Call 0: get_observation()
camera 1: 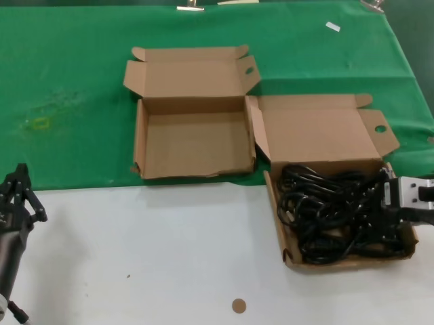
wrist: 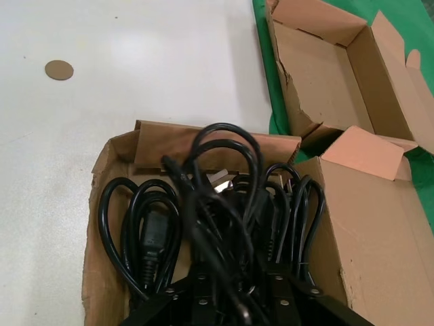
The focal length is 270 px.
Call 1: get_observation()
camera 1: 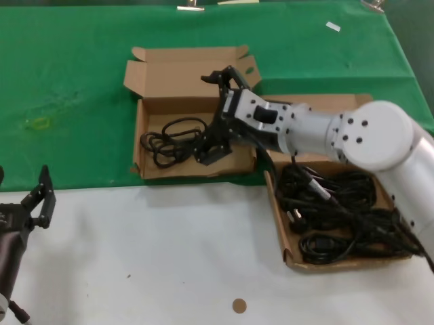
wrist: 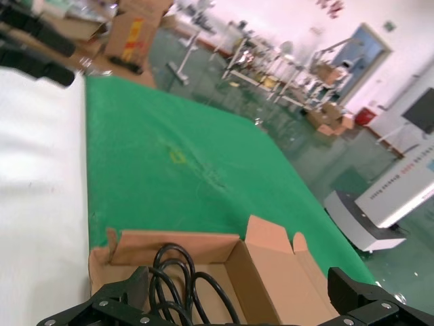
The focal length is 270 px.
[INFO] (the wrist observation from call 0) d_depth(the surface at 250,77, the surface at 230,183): 4 inches.
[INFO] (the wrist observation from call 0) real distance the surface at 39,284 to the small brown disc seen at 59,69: 8 inches.
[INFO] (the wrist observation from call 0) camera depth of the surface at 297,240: 10 inches.
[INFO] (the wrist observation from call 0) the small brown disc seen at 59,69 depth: 11 inches.
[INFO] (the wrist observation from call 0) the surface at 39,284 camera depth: 8 inches.
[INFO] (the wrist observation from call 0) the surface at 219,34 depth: 15 inches.
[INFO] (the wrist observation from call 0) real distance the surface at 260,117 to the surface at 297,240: 7 inches.
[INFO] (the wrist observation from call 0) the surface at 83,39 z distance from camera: 12 inches.
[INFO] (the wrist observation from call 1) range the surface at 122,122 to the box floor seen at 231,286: 15 inches.
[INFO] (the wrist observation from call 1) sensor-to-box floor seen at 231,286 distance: 15 inches.
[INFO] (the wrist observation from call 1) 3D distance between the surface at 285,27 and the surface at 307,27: 16 inches.
